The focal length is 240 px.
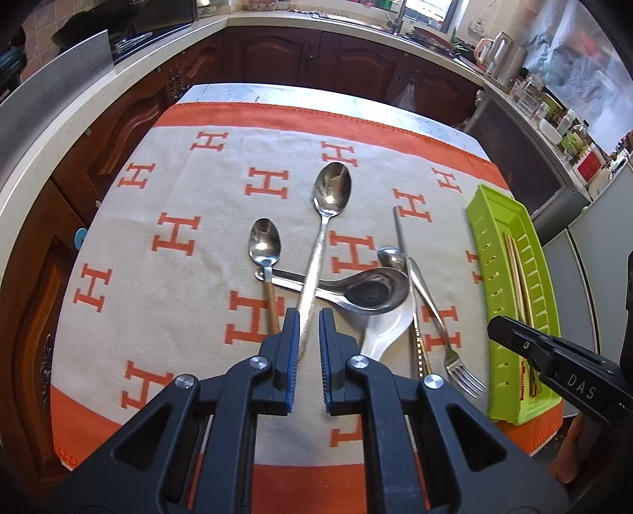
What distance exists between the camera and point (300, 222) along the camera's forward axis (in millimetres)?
239

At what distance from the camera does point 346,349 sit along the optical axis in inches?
3.51

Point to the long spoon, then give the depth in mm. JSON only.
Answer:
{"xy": [319, 244], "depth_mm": 228}

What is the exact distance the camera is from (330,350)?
0.279ft

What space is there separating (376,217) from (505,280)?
16.4 cm

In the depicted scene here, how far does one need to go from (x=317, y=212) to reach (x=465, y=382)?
0.234 metres

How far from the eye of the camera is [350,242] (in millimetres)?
236

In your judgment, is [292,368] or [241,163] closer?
[292,368]

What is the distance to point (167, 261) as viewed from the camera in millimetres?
196

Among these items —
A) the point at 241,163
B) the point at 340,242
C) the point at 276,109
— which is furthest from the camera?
the point at 276,109

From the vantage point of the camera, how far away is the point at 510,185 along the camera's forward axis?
0.640 m

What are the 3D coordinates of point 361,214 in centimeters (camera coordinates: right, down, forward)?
(5.5, -3.7, 25.6)

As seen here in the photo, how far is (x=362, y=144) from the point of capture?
1.063ft

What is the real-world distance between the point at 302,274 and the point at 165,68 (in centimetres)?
53.9

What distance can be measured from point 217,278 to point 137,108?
0.410m

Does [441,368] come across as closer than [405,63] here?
Yes

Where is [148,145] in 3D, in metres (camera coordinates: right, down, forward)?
(-0.231, -0.146, 0.268)

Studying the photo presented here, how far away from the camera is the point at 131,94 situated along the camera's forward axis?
0.920ft
